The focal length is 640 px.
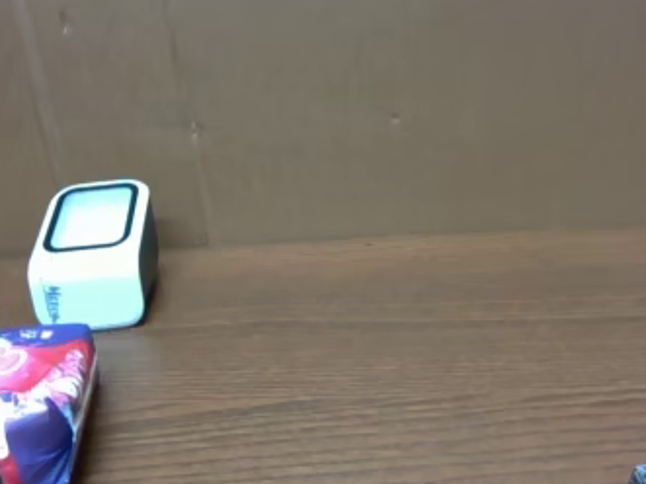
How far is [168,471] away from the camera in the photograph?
13.92 inches

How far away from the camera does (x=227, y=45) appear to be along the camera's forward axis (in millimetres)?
577

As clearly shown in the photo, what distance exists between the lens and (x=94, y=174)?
63.5 cm

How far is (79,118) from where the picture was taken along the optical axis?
0.61 m

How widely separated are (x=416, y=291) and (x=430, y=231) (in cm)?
12.6

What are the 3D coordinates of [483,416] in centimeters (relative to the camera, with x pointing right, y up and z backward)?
(9.5, -10.4, -37.5)

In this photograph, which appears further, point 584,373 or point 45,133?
point 45,133

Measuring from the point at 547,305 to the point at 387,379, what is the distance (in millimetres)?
153

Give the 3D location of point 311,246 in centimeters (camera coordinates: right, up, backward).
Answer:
(-1.2, -0.5, -62.9)

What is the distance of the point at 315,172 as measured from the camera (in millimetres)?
619

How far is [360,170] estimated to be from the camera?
61.6 centimetres

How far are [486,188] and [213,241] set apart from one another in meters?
0.28

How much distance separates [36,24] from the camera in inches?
22.81

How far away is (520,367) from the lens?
41.8 cm

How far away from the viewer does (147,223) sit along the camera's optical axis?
21.26 inches

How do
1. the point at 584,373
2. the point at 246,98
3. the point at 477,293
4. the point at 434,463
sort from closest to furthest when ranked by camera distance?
the point at 434,463 < the point at 584,373 < the point at 477,293 < the point at 246,98

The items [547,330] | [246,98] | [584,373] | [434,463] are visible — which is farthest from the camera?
[246,98]

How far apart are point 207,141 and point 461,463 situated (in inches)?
15.56

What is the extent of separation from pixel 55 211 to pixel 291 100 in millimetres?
233

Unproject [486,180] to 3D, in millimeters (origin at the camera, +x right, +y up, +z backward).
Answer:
(157, 59, -613)

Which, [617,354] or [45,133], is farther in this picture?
[45,133]

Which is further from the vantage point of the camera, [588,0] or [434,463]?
[588,0]

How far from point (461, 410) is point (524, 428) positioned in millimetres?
38
